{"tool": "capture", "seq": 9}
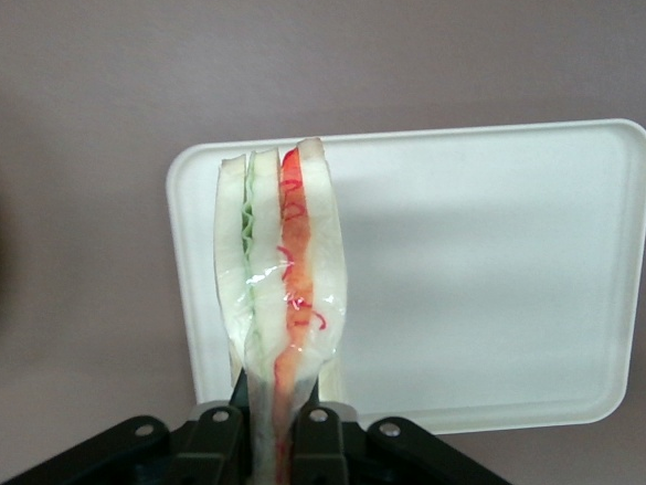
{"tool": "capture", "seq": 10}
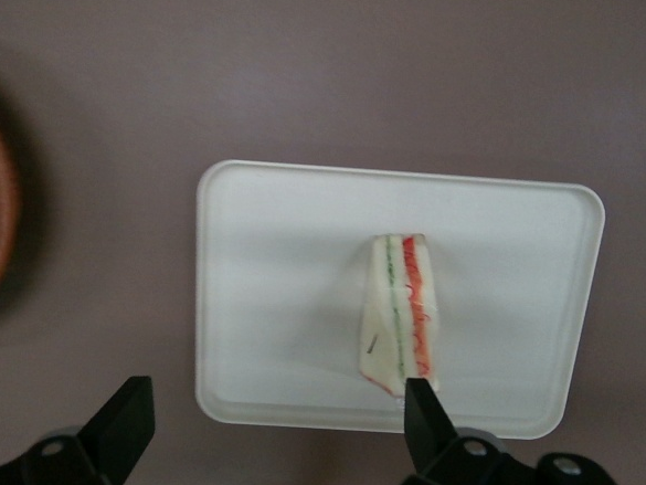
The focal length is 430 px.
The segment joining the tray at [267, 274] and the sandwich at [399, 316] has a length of 5.2 inches.
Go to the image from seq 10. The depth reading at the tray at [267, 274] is 16.1 inches.
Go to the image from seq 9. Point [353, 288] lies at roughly 14.2 inches from the camera.
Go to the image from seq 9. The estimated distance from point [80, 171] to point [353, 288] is 9.4 inches.
